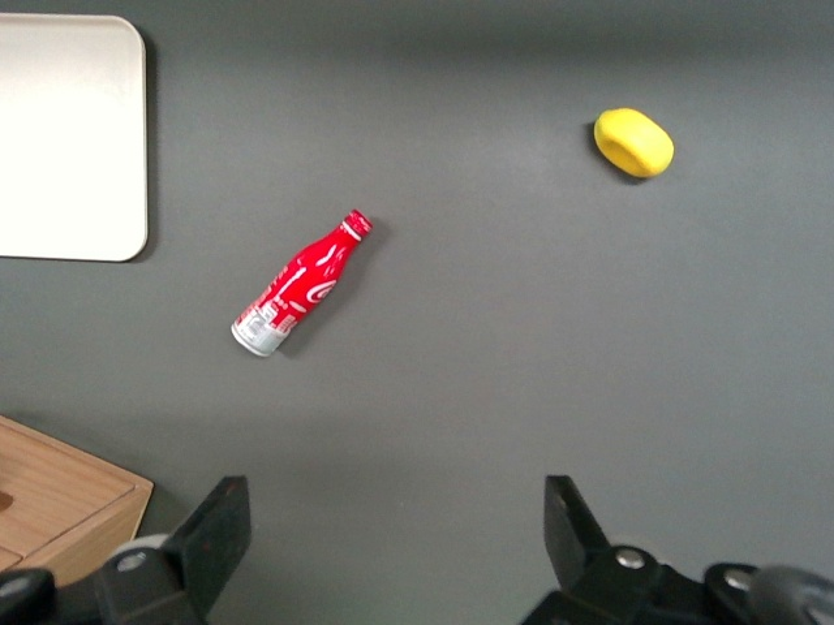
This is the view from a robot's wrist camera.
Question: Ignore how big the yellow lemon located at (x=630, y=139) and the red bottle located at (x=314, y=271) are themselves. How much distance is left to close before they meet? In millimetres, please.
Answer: 252

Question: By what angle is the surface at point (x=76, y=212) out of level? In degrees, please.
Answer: 0

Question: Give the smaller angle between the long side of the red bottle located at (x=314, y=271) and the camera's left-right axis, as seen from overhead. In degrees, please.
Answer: 47

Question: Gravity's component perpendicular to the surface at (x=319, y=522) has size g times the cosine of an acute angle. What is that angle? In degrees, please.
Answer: 0

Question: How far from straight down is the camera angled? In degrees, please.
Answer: 6

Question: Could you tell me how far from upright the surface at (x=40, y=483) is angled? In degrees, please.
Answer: 13

